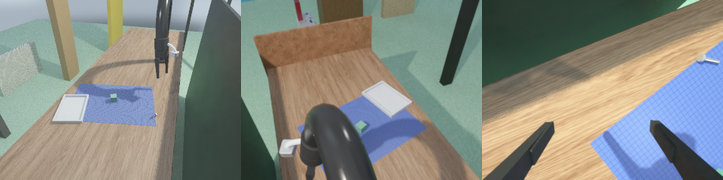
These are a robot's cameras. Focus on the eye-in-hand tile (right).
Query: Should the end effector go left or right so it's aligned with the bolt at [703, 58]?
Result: Right.
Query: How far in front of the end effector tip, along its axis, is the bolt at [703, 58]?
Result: 124 mm.
